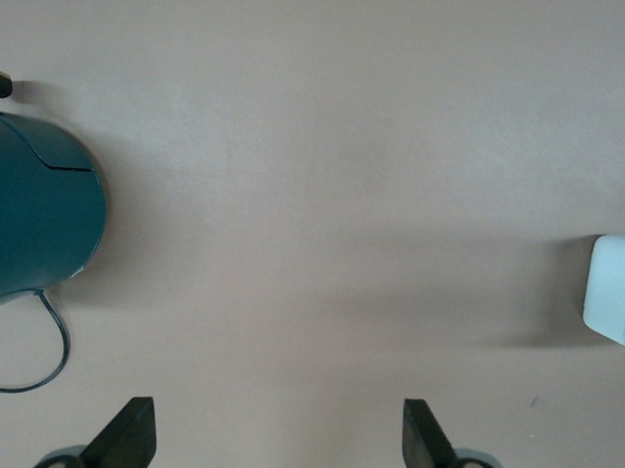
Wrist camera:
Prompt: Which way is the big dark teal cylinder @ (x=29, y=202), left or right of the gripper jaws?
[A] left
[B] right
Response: [A]

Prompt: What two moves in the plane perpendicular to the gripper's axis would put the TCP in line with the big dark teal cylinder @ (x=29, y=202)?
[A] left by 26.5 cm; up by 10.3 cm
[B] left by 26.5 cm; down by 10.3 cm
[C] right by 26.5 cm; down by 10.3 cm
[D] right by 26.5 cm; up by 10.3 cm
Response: [A]

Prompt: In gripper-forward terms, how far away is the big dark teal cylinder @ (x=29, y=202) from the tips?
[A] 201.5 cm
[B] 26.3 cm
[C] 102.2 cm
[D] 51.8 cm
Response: [B]

